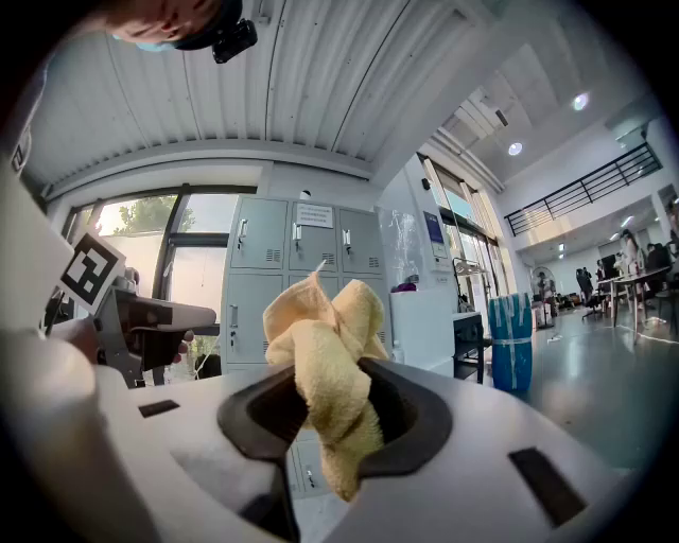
In this photo, of the spot at 463,377 and the spot at 421,326, the more distant one is the spot at 463,377.
Going straight from the spot at 463,377 to the spot at 316,254 covers 68 inches.
In camera coordinates, the spot at 357,163 has a depth of 64 inches.
